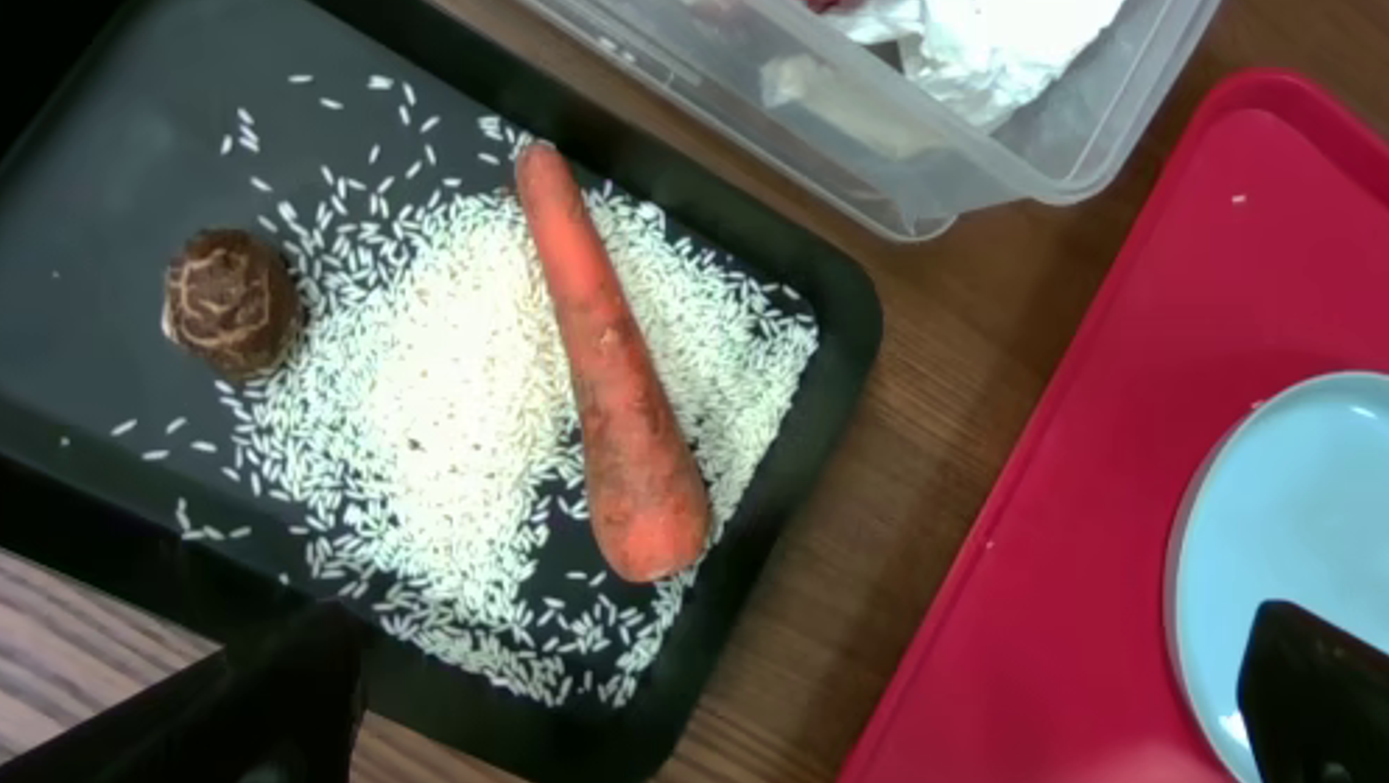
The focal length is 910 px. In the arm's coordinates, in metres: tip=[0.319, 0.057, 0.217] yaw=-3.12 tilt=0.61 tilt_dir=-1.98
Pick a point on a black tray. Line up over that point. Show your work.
Black tray: at (68, 130)
Spot straight below the gripper: (633, 491)
Gap right in the picture ≈ -0.170 m
Gap up in the picture ≈ 0.109 m
Picture right, in the arm's axes = (cos(yaw), sin(yaw)) = (cos(-3.12), sin(-3.12)) = (-1.000, -0.022)
Picture up, in the arm's axes = (-sin(yaw), cos(yaw)) = (0.022, -1.000)
Move = gap right × picture right + gap up × picture up = -0.170 × (-1.000, -0.022) + 0.109 × (0.022, -1.000) = (0.172, -0.105) m
New position = tip + move = (0.319, 0.057) + (0.172, -0.105) = (0.491, -0.048) m
Distance to move = √(0.172² + (-0.105)²) = 0.202 m
Lined up before moving (within 0.02 m)? 0.202 ≥ 0.02, so no
